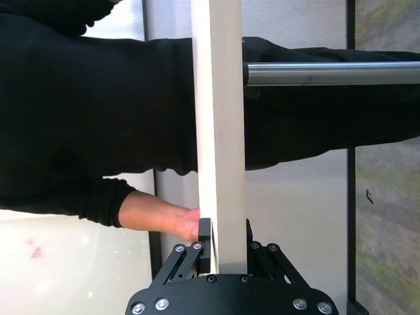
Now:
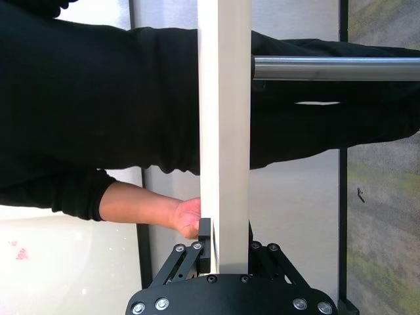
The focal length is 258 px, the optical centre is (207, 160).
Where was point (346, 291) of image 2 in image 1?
[355, 292]
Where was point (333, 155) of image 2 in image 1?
[341, 158]
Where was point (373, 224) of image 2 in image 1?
[382, 224]
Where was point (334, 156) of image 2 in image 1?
[342, 158]
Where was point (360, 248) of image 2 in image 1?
[369, 249]
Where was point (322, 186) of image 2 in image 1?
[330, 188]
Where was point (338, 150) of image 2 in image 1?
[346, 152]
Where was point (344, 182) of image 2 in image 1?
[353, 184]
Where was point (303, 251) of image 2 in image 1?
[312, 252]
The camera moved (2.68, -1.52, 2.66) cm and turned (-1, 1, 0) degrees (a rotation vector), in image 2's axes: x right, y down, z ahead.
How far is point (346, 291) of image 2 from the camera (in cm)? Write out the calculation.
Same point in image 1: (355, 292)
Lens distortion: small
Without the rotation = (355, 292) rotated by (1, -1, 0) degrees = (348, 285)
Parallax in y = 285 - 291 = -6 px, too small to triangulate
Estimated depth: about 136.4 cm
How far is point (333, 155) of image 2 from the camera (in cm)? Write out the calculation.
Same point in image 1: (341, 158)
Lens distortion: small
Without the rotation = (341, 158) rotated by (1, -1, 0) degrees = (335, 154)
Parallax in x = 335 - 333 = 2 px, too small to triangulate
Estimated depth: about 130.2 cm
